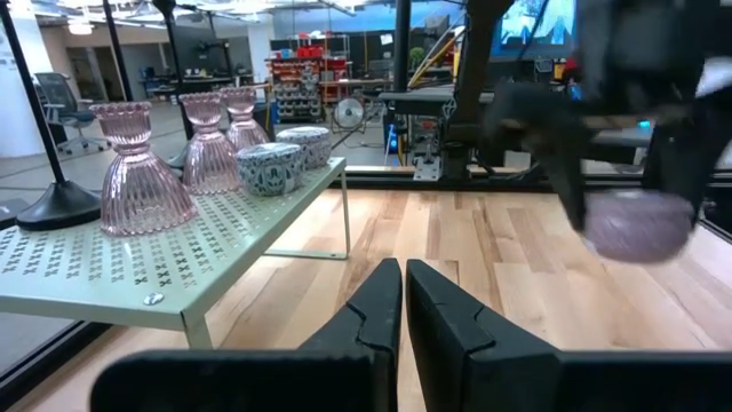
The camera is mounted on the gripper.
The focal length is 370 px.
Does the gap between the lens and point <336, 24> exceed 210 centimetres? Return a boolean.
true
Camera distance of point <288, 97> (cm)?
about 396.4 centimetres
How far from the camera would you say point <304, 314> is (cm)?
about 41.2 centimetres
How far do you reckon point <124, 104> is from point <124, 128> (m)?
about 0.018 metres
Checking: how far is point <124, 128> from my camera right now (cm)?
about 26.7 centimetres
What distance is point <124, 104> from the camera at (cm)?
about 26.9 centimetres
